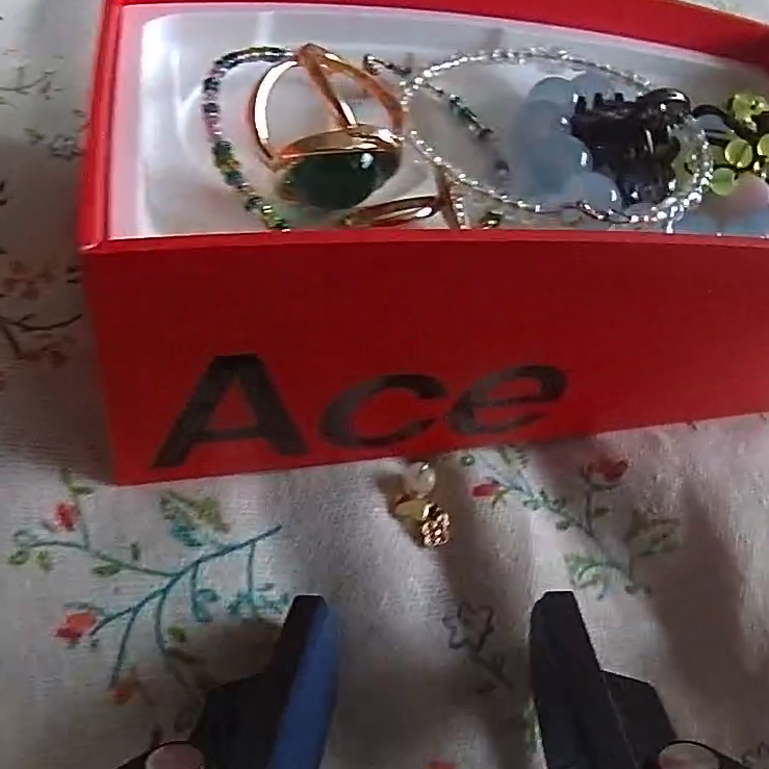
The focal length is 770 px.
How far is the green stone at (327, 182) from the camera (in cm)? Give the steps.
Physical size ~ 1.7 cm
Endpoints: (282, 183), (385, 181)
Size in pixels = sqrt((385 - 282)**2 + (183 - 181)**2) = 103 px
Depth = focal length * physical size / size in pixels = 770 * 1.7 / 103 = 12.7 cm
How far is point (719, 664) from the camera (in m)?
0.134
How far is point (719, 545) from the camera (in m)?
0.149
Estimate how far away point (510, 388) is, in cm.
13.3
